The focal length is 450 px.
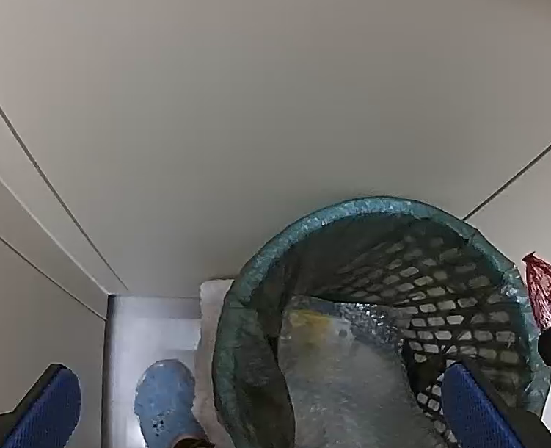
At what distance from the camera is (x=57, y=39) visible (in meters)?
0.174

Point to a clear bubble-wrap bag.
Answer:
(351, 411)

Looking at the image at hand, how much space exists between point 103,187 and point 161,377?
19.85 inches

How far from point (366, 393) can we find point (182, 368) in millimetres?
359

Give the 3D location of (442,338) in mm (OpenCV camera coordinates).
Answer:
(195, 131, 492)

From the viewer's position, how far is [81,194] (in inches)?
12.95

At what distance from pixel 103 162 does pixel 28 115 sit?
0.069m

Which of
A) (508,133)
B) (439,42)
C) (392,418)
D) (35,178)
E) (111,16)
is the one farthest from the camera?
(392,418)

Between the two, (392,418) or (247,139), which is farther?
(392,418)

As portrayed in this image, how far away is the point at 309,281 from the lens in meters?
0.444

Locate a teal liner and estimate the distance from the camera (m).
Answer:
(254, 278), 0.319 m

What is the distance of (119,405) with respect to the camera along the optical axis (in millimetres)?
721

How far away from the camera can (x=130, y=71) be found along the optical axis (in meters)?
0.203

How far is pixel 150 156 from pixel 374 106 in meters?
0.144

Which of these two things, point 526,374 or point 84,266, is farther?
point 84,266

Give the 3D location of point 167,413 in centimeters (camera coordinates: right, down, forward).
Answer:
(-18.0, 31.6, 69.9)

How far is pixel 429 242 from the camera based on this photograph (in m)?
0.400

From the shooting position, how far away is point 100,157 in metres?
0.279

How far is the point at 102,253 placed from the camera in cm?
47.1
